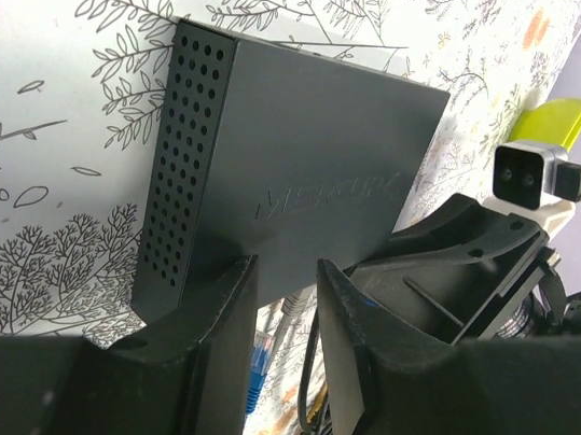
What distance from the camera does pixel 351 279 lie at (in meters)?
0.233

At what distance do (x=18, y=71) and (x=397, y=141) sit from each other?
0.523 feet

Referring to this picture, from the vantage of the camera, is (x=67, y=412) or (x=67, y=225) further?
(x=67, y=225)

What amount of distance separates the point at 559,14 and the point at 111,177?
485 mm

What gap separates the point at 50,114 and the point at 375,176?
0.144 m

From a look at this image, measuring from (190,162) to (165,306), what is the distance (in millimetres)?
50

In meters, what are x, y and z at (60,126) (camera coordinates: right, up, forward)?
(-0.057, 0.023, 0.105)

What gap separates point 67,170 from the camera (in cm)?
11.1

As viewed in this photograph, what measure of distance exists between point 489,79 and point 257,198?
29.0 centimetres

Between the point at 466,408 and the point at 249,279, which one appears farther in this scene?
the point at 249,279

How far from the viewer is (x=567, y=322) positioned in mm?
288

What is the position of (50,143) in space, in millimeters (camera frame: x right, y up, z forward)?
(-60, 19, 105)

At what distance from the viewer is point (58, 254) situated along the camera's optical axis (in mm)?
121

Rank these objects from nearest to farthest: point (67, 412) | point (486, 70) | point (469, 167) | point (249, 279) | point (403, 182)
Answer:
point (67, 412) < point (249, 279) < point (403, 182) < point (486, 70) < point (469, 167)

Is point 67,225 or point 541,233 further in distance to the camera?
point 541,233

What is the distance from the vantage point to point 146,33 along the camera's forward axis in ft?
0.362

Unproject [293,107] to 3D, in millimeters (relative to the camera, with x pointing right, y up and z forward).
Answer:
(1, 35, 132)

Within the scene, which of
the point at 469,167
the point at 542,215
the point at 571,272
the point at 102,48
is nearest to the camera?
the point at 102,48

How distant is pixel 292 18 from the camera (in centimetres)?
14.7

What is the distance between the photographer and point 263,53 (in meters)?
0.113

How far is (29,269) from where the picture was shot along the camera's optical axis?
4.56 inches

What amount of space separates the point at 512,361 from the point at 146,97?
11.3 centimetres

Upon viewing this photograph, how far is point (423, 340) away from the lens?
0.251ft
